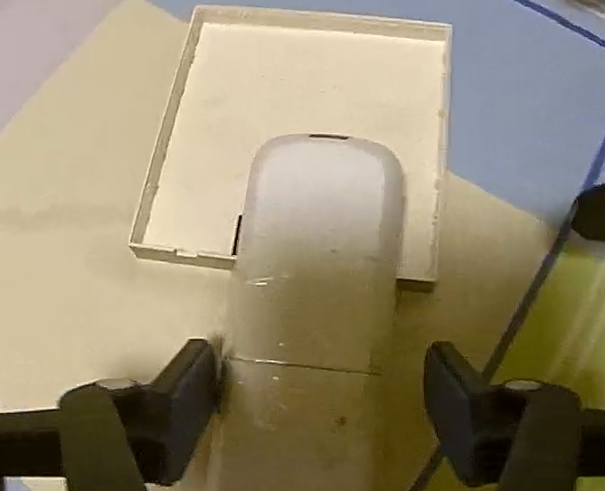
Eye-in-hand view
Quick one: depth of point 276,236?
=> about 16.2 cm
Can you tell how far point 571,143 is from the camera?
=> about 19.6 cm
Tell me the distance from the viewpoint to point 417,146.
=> about 19.7 cm
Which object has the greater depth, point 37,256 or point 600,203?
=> point 37,256
